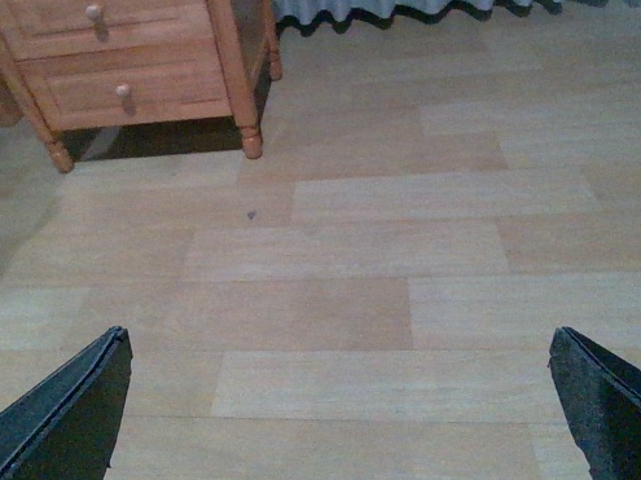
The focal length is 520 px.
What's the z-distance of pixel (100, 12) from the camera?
89.0 centimeters.
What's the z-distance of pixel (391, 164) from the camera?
101.2 centimeters.
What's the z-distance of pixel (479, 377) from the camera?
65.3 centimeters.
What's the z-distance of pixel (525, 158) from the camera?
98.2 centimeters.
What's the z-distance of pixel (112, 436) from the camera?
9.1 centimeters.
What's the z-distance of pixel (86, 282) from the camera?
86.6 centimeters.
